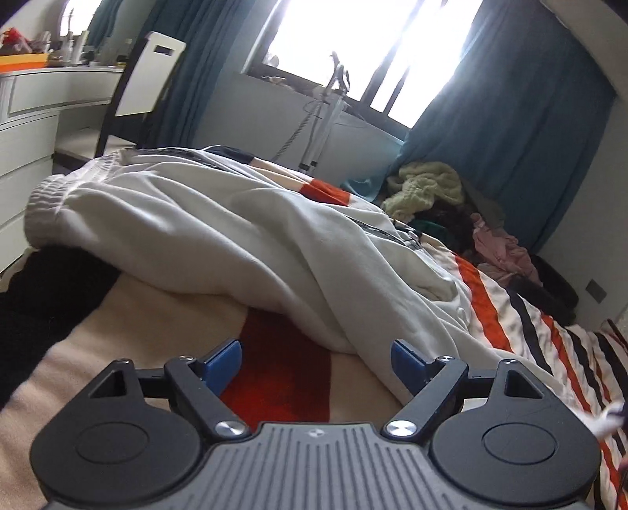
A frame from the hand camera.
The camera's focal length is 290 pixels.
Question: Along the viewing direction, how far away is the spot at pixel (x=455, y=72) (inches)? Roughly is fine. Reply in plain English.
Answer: The estimated depth of the spot at pixel (x=455, y=72) from the camera is 52 inches.

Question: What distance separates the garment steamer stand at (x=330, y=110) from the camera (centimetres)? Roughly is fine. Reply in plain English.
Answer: Along the camera's viewing axis, the garment steamer stand at (x=330, y=110) is 148 centimetres out.

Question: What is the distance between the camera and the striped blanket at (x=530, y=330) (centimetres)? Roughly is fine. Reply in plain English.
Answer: The camera is separated from the striped blanket at (x=530, y=330) by 60 centimetres.

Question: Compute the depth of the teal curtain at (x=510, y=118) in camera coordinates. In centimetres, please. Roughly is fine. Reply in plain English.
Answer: Seen from the camera, the teal curtain at (x=510, y=118) lies at a depth of 143 centimetres.

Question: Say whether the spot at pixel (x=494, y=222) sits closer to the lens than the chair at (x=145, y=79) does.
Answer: No

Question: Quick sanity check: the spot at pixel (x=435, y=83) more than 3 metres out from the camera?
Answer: No

